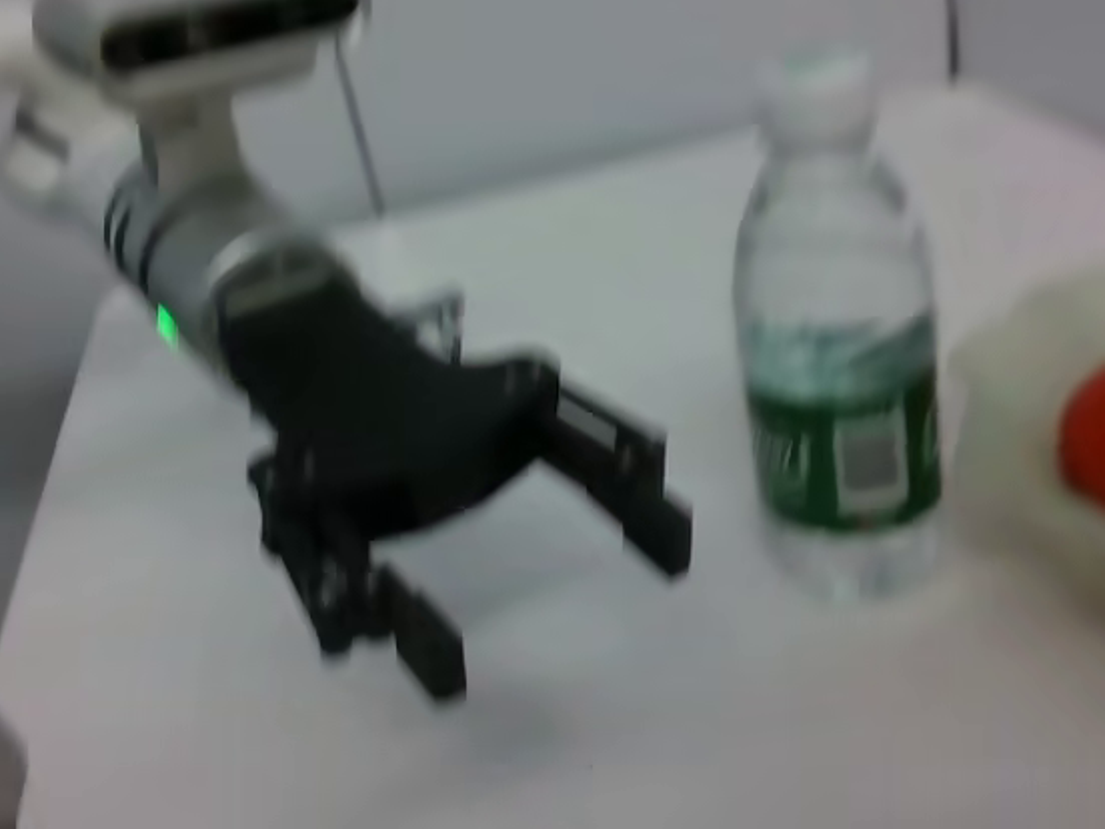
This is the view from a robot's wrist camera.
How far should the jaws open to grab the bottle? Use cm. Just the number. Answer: 5.7
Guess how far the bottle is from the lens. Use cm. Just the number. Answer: 35.5
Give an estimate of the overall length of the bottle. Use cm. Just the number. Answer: 17.6
